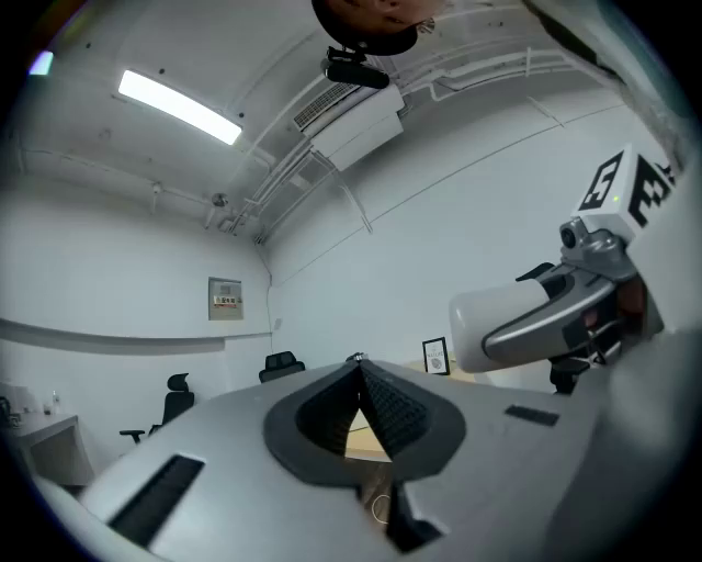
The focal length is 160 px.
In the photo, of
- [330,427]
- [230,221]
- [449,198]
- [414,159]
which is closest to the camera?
[330,427]

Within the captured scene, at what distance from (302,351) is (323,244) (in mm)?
1378

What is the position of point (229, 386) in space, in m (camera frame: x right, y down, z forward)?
(-1.440, 1.246, 1.481)

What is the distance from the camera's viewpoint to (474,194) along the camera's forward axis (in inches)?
45.81

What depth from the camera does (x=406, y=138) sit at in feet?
5.084

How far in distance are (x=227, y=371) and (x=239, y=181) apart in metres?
2.415

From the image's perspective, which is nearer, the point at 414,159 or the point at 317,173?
the point at 414,159

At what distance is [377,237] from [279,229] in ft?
5.803

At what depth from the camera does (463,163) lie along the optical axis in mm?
1218

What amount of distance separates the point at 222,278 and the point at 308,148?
194.7 cm

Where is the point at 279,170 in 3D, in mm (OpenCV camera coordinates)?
(-888, -1336, 1691)

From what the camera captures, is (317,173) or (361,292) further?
(317,173)

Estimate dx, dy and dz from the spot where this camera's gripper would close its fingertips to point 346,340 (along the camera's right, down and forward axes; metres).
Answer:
(-0.076, 0.568, 1.546)

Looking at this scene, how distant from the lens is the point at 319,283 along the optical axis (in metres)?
1.928

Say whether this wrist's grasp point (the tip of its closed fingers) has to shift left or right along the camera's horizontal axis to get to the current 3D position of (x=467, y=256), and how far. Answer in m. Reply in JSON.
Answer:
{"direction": "right", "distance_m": 0.918}

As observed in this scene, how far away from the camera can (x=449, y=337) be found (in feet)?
3.834

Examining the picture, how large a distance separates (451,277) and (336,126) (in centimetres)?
173.2

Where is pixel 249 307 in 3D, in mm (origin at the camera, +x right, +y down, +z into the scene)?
(-1419, 372, 2053)

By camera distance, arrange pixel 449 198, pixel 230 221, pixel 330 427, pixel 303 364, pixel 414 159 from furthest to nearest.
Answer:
pixel 230 221 → pixel 303 364 → pixel 414 159 → pixel 449 198 → pixel 330 427

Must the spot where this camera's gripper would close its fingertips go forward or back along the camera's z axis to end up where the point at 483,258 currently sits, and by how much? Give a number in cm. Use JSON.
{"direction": "forward", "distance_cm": 99.4}

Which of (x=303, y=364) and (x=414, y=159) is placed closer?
(x=414, y=159)

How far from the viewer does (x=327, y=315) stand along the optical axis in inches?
71.50

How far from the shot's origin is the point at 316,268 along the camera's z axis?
1.985 meters

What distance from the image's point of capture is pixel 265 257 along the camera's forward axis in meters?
2.596

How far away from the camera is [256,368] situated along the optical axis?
5.911ft

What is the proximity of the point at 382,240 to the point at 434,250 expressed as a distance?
507mm

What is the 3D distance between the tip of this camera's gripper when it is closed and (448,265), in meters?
1.388
